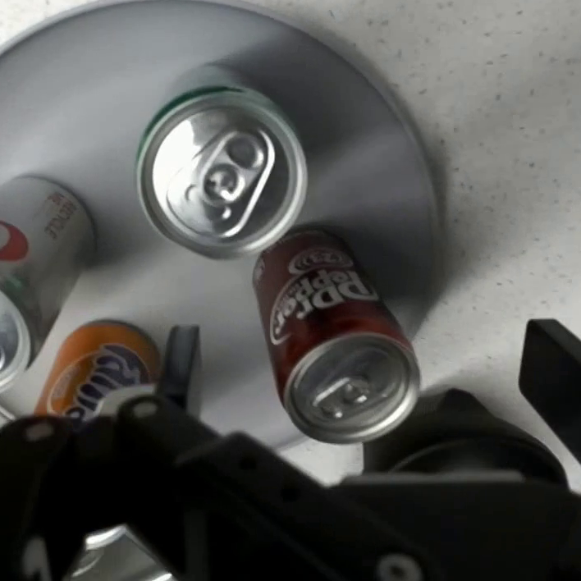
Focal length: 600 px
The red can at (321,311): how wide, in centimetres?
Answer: Somewhere near 5.2 centimetres.
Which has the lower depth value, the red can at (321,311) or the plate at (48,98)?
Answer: The red can is the nearer one.
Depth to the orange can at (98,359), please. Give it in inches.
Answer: 11.6 inches or so.
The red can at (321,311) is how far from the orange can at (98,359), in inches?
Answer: It's about 4.8 inches.
